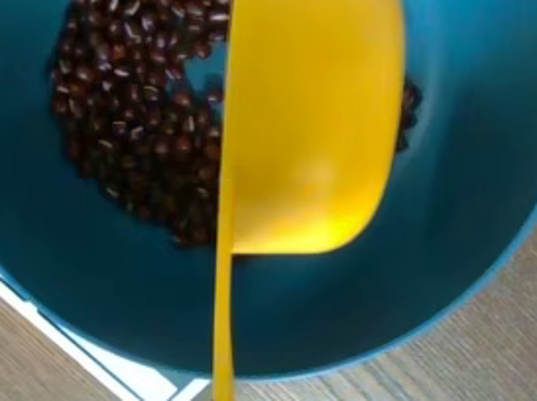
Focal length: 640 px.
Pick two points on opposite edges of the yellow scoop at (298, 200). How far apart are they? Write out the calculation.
Actual size: about 2.8 cm
Opposite edges: (221, 194), (376, 206)
Size in the image = sqrt((376 - 221)^2 + (206 - 194)^2) = 155 px
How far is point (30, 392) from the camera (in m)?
0.299
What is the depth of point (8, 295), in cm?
28.3
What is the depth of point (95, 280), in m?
0.195
